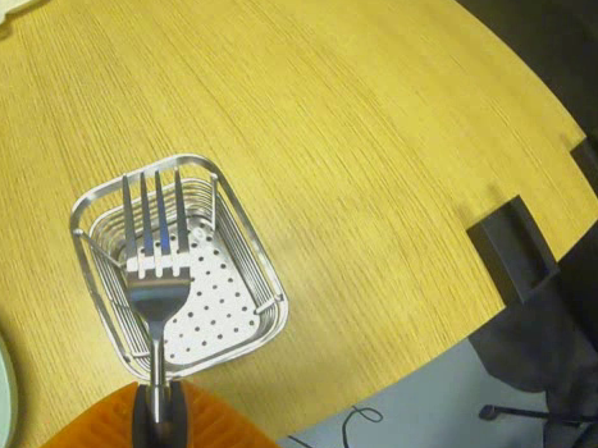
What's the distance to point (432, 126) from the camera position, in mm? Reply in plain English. Maybe 332 mm.
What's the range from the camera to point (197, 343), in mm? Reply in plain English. The depth is 239 mm.
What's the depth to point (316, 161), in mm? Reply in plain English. I'd estimate 300 mm.
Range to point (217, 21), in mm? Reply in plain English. About 349 mm from the camera.
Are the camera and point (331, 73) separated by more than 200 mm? yes
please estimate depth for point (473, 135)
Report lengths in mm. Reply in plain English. 336 mm from the camera.
